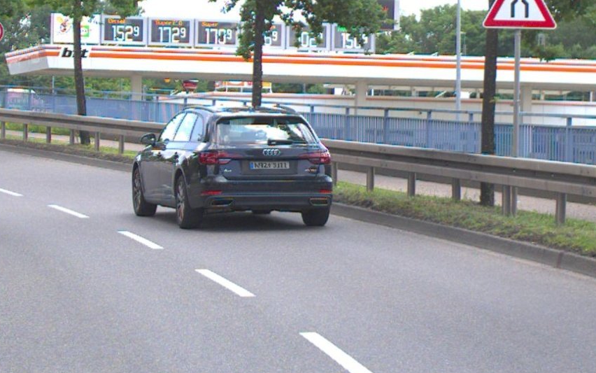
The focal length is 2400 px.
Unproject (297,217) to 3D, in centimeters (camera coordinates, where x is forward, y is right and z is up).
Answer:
(2880, -1, -37)

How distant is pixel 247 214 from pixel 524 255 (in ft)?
23.9

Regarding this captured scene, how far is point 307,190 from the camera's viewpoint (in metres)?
27.0

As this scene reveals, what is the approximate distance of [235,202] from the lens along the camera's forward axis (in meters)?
27.3

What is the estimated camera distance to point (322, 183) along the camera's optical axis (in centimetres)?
2701

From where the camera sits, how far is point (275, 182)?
26958 mm

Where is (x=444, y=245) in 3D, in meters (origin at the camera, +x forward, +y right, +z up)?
(23.93, 1.46, -0.58)

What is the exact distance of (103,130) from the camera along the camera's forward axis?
5225cm

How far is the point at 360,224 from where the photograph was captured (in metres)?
27.4

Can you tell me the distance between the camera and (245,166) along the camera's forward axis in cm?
2692

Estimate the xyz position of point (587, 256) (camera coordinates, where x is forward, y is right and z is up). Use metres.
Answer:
(21.93, 2.64, -0.63)

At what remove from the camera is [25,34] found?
58.8 metres

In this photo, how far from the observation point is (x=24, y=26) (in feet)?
192
